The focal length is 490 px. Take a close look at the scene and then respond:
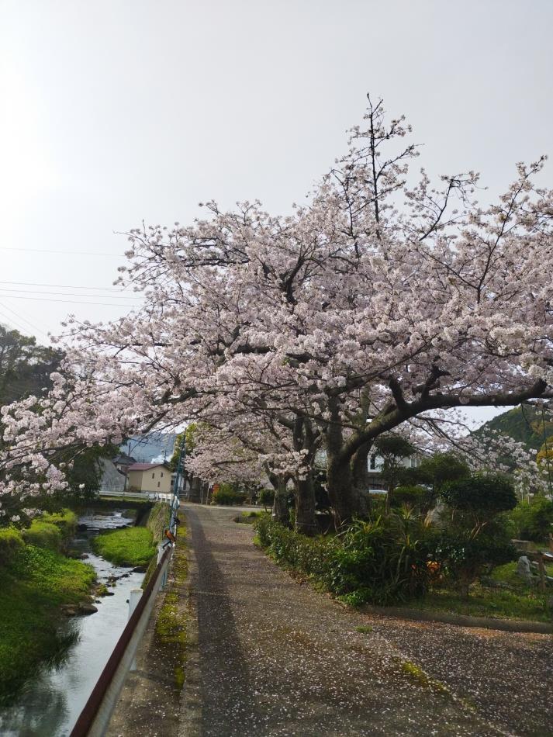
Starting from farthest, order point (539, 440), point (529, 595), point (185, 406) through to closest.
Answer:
point (539, 440)
point (185, 406)
point (529, 595)

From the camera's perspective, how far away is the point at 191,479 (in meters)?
45.3

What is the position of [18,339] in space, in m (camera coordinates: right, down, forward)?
(-23.83, -2.68, 45.19)

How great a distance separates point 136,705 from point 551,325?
654cm

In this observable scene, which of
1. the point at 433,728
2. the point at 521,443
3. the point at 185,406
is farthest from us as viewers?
the point at 521,443

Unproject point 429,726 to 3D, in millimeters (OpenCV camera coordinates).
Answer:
(1189, 2785, 3811)

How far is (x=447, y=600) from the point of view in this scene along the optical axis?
793cm

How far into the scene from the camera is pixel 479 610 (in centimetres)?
737

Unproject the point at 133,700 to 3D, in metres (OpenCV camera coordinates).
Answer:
(-1.22, 2.83, 4.16)

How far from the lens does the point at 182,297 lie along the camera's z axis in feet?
33.8

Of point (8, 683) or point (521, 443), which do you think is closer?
point (8, 683)

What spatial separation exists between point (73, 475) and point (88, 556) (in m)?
4.84

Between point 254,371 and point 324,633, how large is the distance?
3.88 meters

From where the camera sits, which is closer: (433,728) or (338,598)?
(433,728)

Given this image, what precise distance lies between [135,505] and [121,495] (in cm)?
671

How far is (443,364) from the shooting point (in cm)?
764

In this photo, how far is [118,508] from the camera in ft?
138

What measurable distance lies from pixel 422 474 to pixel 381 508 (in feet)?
8.54

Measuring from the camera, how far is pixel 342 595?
8023 millimetres

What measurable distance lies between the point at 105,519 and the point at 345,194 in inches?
1427

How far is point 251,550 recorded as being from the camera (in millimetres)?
14773

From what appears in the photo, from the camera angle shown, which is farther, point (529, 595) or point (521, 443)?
point (521, 443)

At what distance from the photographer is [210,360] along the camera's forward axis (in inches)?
357
